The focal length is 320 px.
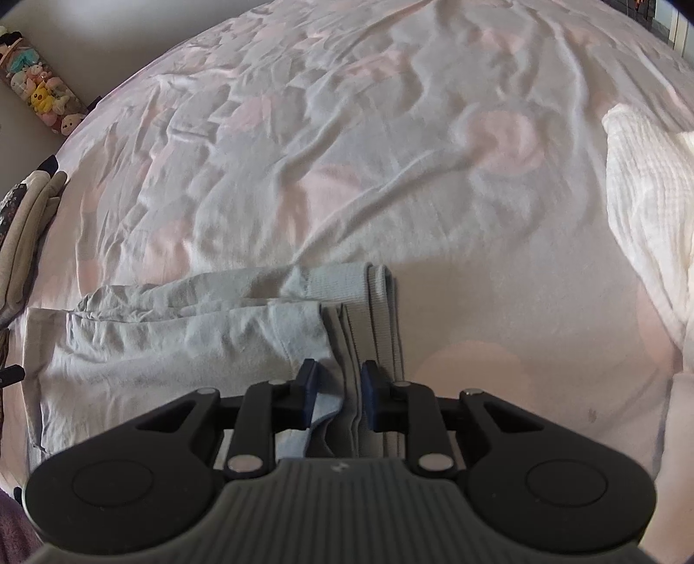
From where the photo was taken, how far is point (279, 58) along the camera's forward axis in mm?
381

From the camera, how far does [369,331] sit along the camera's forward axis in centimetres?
16.0

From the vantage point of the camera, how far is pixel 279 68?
36.2 cm

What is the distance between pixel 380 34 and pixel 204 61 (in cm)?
41.6

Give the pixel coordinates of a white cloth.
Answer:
(642,195)

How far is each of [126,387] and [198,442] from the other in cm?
17.5

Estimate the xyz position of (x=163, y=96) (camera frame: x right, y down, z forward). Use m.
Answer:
(-0.351, -0.386, 0.484)

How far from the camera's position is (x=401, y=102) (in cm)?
25.5

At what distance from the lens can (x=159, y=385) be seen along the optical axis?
17.9cm

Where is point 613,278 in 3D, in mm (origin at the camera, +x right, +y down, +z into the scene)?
(168, -8, 148)

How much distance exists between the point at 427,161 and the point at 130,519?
0.25 meters

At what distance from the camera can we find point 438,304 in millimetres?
179

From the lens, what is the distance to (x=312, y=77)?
0.32 metres

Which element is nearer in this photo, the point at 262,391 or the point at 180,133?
the point at 262,391

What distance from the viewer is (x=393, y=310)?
0.578 ft

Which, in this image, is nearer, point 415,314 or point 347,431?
point 347,431

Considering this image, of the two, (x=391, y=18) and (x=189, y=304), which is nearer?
(x=189, y=304)
